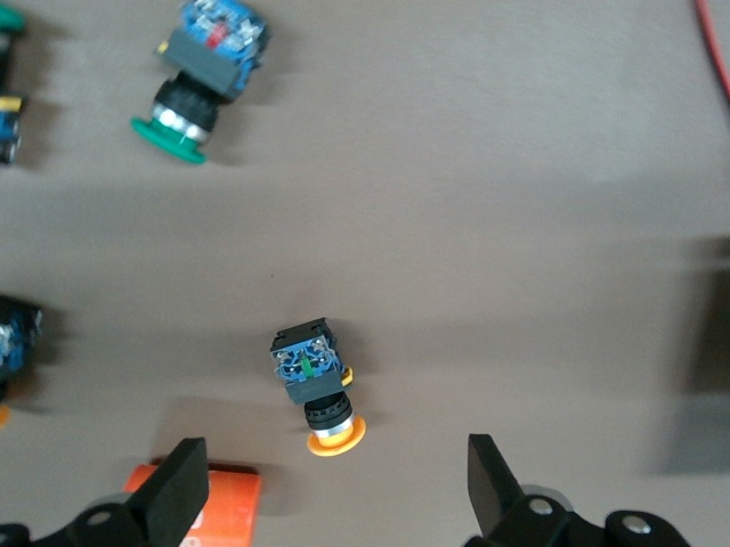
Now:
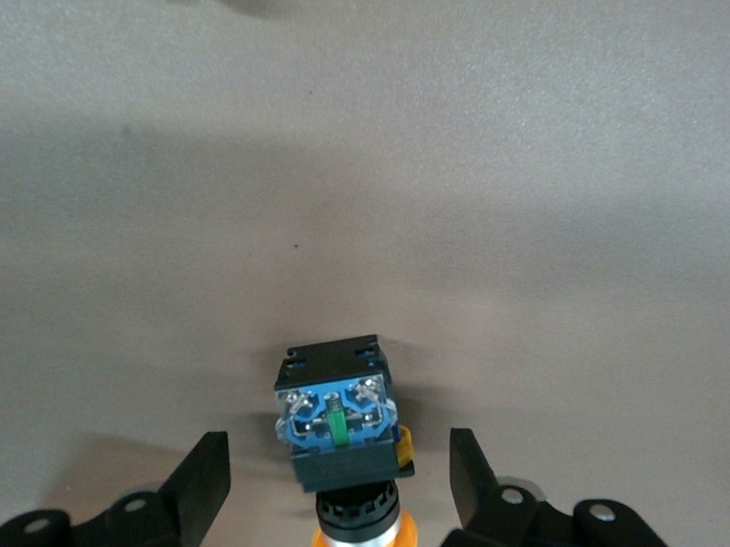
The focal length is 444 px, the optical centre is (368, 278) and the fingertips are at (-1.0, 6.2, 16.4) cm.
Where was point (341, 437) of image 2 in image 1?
[309, 372]
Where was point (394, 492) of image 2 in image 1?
[346, 401]
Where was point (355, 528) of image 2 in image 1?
[325, 421]
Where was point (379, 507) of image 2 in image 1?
[337, 409]
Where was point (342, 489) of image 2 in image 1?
[315, 400]
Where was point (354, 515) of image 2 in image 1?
[323, 414]
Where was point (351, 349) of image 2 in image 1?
[310, 326]
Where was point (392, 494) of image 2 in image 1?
[345, 402]
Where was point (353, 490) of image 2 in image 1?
[321, 400]
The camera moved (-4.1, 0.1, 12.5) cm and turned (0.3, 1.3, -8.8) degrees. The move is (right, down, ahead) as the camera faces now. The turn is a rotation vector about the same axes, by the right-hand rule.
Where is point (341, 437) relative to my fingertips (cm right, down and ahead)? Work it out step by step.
Match in image 1: (309, 372)
Lens distortion: small
With the camera's turn undone = (309, 372) rotated by (-0.3, -1.3, 8.8) degrees = (285, 364)
Parallax in y = 364 - 437 = -73 px
Pixels from centre = 364 - 278 = 86 px
Depth = (focal length × move down - pixels from centre × move ahead) / parallax = (444 × 0.1 - 86 × 12.5) / (-73) = (44.4 - 1075) / (-73) = -1030.6 / (-73) = 14.1 cm
Right of the camera = (x - centre x) × depth / focal length = (341 - 368) × 14.1 / 444 = -0.9 cm
Down from the camera = (y - centre y) × depth / focal length = (437 - 278) × 14.1 / 444 = 5.0 cm
Offset = (right, down, depth) - fingertips = (-0.9, 5.0, 14.1) - (-1.0, 6.2, 16.4) = (0.1, -1.2, -2.3) cm
Between the fingers? maybe
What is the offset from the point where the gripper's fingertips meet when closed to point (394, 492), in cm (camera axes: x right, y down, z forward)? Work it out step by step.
Match in image 1: (346, 401)
Lens distortion: small
With the camera's turn undone = (346, 401) rotated by (-0.3, -1.3, 8.8) degrees = (317, 398)
Parallax in y = 398 - 492 = -94 px
Pixels from centre = 398 - 278 = 120 px
Depth = (focal length × move down - pixels from centre × move ahead) / parallax = (444 × 0.1 - 120 × 12.5) / (-94) = (44.4 - 1500) / (-94) = -1455.6 / (-94) = 15.5 cm
Right of the camera = (x - centre x) × depth / focal length = (394 - 368) × 15.5 / 444 = 0.9 cm
Down from the camera = (y - centre y) × depth / focal length = (492 - 278) × 15.5 / 444 = 7.5 cm
Offset = (right, down, depth) - fingertips = (0.9, 7.5, 15.5) - (-1.0, 6.2, 16.4) = (1.9, 1.3, -0.9) cm
Between the fingers? maybe
